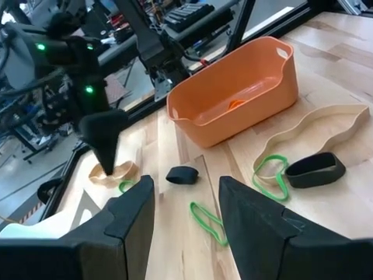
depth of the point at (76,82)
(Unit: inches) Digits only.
13.3
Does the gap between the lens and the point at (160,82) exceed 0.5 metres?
Yep
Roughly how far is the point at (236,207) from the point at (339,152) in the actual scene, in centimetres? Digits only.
25.6
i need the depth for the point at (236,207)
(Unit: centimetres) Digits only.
8.8
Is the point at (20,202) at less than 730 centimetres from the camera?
Yep
